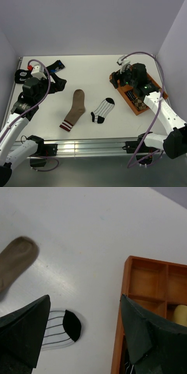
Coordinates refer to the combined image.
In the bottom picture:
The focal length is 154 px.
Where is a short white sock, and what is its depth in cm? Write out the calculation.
Location: (67, 325)
Edge pixels: (59, 347), (68, 310)
Apparent size = √((68 − 59)² + (347 − 310)²) = 38 px
Physical size ≈ 8.6 cm
Depth = focal length × physical size ÷ apparent size = 154 × 8.6 ÷ 38 = 34.9 cm
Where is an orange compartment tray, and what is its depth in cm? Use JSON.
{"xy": [147, 280], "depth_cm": 37.8}
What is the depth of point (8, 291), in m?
0.371
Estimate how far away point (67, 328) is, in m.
0.332
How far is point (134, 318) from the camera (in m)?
0.102
